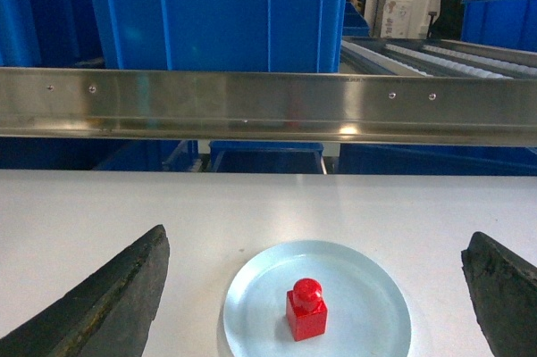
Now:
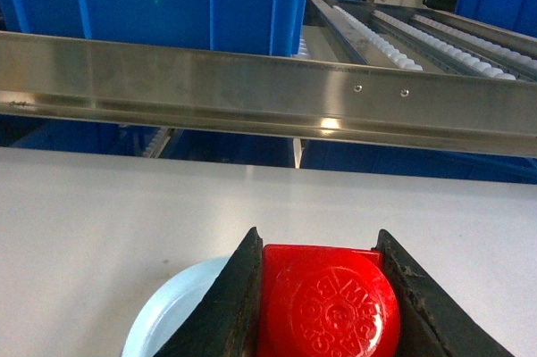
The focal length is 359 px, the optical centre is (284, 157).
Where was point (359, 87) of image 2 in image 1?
[393, 94]
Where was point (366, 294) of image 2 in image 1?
moved
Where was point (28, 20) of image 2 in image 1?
[123, 60]
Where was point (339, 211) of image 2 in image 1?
[384, 205]
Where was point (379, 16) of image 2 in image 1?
[391, 48]
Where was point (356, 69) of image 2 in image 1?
[390, 79]
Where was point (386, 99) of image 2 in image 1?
[417, 103]
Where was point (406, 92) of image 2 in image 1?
[434, 96]
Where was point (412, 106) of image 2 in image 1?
[439, 108]
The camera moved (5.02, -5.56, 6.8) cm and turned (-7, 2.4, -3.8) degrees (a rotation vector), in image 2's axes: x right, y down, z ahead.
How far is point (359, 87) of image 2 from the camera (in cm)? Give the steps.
In image 1: (393, 94)
Lens distortion: small
With the camera's turn undone = (393, 94) rotated by (7, -2.4, 3.8) degrees = (385, 56)
Disparity in y = 56 − 87 = -31 px
Pixels from centre = 56 − 157 = -101 px
Depth = (focal length × move down − pixels from centre × move ahead) / disparity = (359 × (-5.56) − (-101) × 6.8) / (-31) = (-1996.04 − (-686.8)) / (-31) = -1309.24 / (-31) = 42.2 cm
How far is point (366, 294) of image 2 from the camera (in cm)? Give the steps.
In image 1: it moved, so can't triangulate
Depth by eye ≈ 7.2 cm
